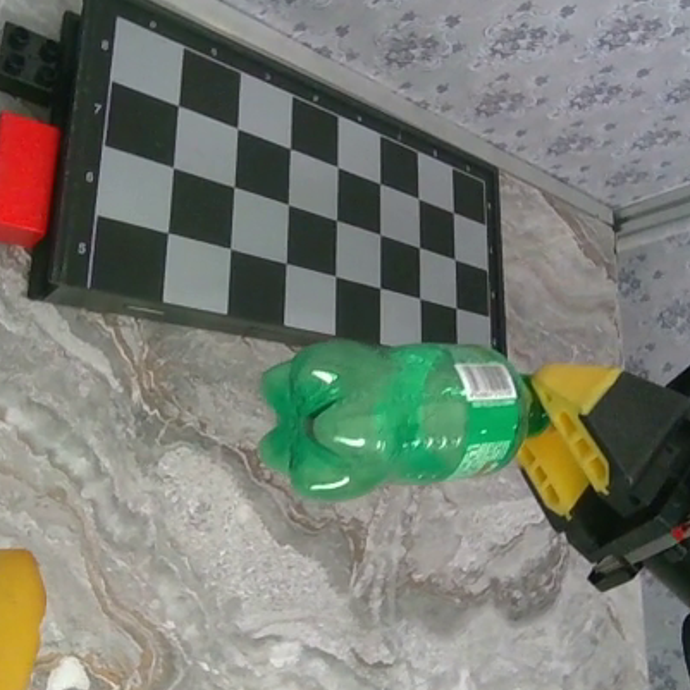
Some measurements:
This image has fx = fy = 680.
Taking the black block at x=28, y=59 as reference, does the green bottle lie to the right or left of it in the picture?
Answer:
right
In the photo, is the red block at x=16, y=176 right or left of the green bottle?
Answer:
left
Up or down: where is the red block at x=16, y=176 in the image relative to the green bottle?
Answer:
up
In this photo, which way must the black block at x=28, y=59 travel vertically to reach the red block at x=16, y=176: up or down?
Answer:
down
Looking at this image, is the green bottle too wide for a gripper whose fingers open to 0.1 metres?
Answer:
no
